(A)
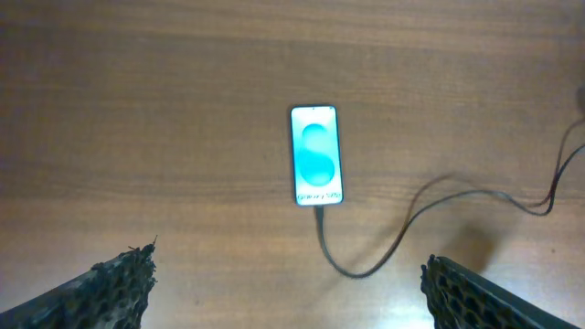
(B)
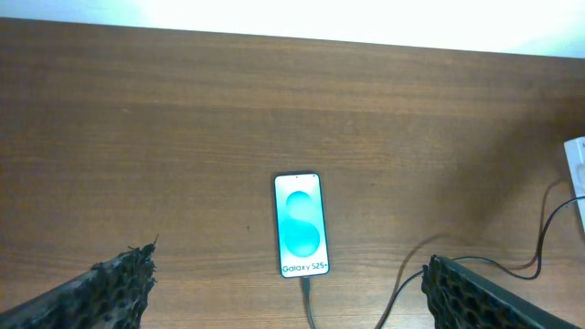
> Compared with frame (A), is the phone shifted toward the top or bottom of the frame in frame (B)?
bottom
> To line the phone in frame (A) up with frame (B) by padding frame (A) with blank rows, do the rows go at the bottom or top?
top
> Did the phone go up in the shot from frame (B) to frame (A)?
yes
